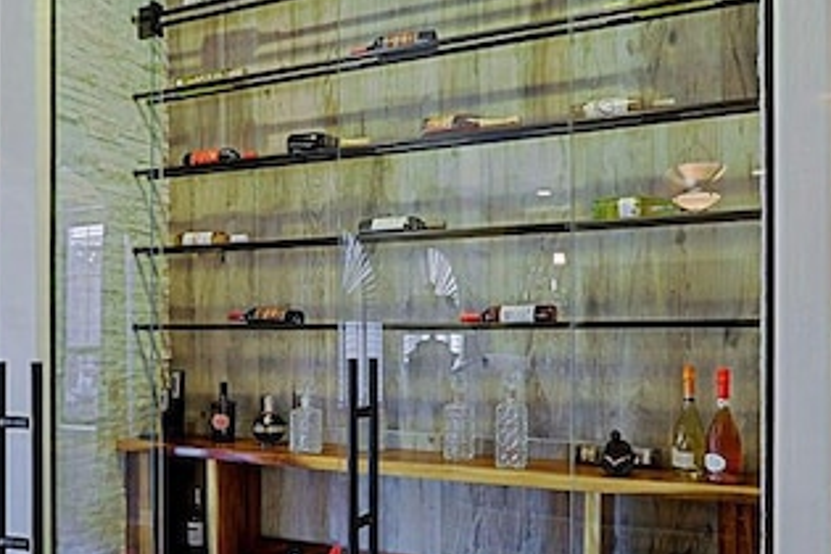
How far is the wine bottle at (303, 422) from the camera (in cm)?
316.4
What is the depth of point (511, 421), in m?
2.834
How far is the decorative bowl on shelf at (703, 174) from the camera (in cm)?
249.2
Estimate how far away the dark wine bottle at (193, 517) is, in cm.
329.5
